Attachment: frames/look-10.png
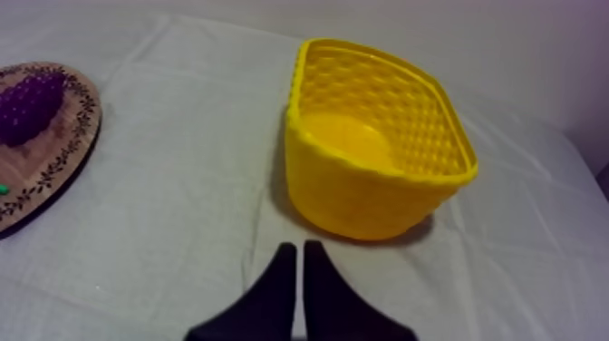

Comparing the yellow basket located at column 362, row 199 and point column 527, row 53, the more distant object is point column 527, row 53.
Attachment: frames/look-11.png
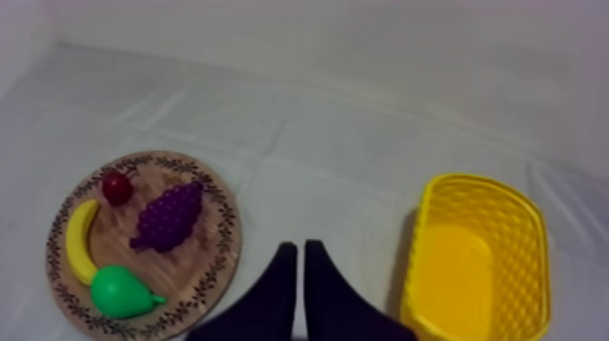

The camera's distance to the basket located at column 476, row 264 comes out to 45cm.
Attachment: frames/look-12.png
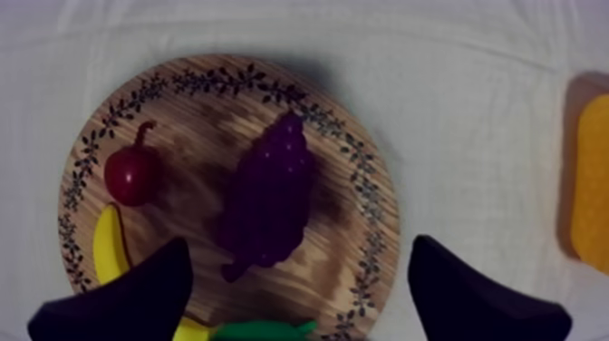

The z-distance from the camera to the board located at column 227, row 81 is 27cm.
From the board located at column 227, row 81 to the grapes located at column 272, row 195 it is 10cm.
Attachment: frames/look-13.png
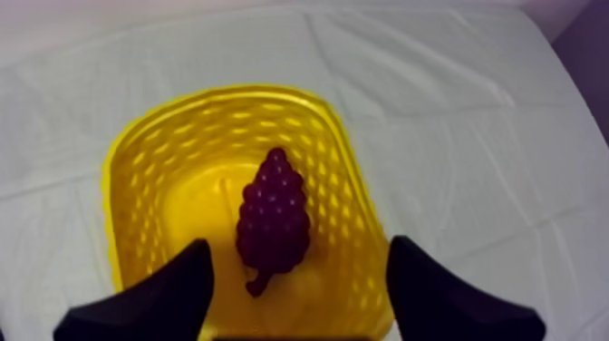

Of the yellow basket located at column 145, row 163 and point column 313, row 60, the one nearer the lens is the yellow basket located at column 145, row 163.
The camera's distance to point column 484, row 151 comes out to 40cm.
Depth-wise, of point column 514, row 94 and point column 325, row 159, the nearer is point column 325, row 159.
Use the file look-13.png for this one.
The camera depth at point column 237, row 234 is 29cm.
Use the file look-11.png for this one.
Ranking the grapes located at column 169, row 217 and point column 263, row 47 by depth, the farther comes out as point column 263, row 47.
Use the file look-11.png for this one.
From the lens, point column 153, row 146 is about 55cm away.
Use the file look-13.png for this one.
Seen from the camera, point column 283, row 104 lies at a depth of 28cm.
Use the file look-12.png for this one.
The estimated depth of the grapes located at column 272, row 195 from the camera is 24cm.
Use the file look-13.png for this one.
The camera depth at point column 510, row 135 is 42cm.
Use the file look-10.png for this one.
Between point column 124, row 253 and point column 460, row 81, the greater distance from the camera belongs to point column 460, row 81.
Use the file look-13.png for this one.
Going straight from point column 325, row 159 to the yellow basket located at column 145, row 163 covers 15cm.
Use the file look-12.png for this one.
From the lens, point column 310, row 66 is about 28cm away.
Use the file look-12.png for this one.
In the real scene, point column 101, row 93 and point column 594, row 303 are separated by 61cm, point to point.
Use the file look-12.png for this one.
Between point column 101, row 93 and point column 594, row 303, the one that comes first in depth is point column 101, row 93.
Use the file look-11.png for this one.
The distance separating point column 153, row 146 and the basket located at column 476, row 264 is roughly 54cm.
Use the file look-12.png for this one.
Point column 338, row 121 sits 27cm from the camera.
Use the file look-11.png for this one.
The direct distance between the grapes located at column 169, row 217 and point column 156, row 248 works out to 5cm.
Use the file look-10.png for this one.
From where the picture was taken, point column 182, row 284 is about 26cm away.
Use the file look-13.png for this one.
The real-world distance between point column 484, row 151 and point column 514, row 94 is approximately 13cm.
